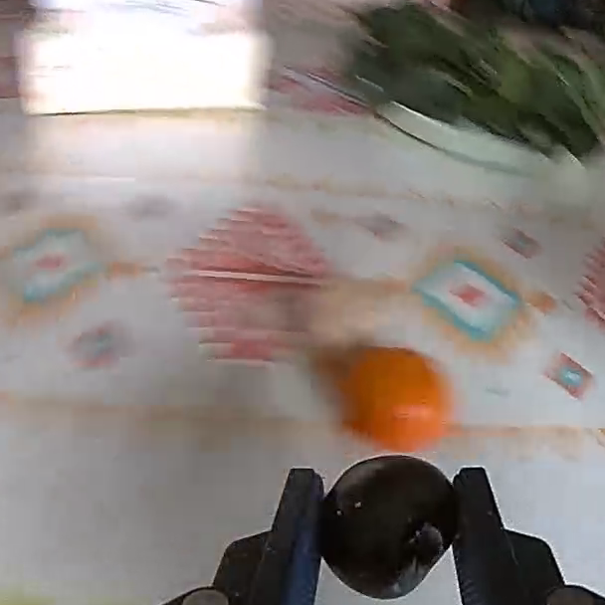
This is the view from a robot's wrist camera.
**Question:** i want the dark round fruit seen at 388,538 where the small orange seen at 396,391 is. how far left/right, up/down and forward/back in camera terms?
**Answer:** right 0.003 m, up 0.019 m and forward 0.080 m

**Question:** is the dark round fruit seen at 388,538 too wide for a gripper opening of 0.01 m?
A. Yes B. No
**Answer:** A

